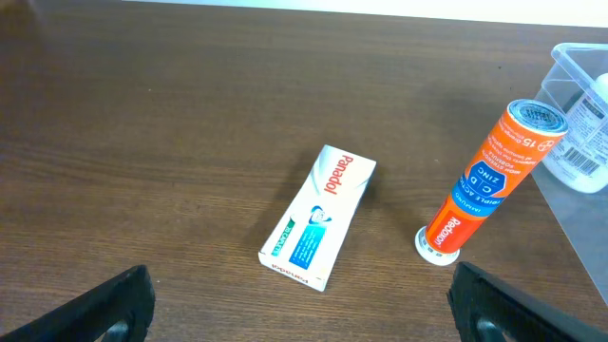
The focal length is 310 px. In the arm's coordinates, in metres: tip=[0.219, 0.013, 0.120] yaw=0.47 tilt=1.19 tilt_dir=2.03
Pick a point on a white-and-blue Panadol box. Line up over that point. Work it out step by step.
White-and-blue Panadol box: pixel (298, 252)
Going straight down, the gripper lands: below the image
Offset right in the image ≈ 0.000 m
Offset up in the image ≈ 0.063 m
Image right, in the arm's axes = (cos(yaw), sin(yaw)) = (cos(0.47), sin(0.47)) = (0.892, 0.453)
Image up, in the arm's axes = (-sin(yaw), cos(yaw)) = (-0.453, 0.892)
Move = offset right × image right + offset up × image up = 0.000 × (0.892, 0.453) + 0.063 × (-0.453, 0.892) = (-0.029, 0.056) m
New position = tip + move = (0.219, 0.013) + (-0.029, 0.056) = (0.190, 0.069) m
Distance to move = √((-0.029)² + 0.056²) = 0.063 m
Lined up to begin with (within 0.02 m)? 0.063 ≥ 0.02, so no
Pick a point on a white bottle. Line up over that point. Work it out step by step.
White bottle: pixel (575, 161)
Going straight down, the gripper lands: below the image
Offset right in the image ≈ 0.231 m
Offset up in the image ≈ 0.142 m
Image right, in the arm's axes = (cos(yaw), sin(yaw)) = (cos(0.47), sin(0.47)) = (0.892, 0.453)
Image up, in the arm's axes = (-sin(yaw), cos(yaw)) = (-0.453, 0.892)
Move = offset right × image right + offset up × image up = 0.231 × (0.892, 0.453) + 0.142 × (-0.453, 0.892) = (0.142, 0.231) m
New position = tip + move = (0.219, 0.013) + (0.142, 0.231) = (0.361, 0.244) m
Distance to move = √(0.142² + 0.231²) = 0.271 m
Lined up to begin with (within 0.02 m)? 0.271 ≥ 0.02, so no
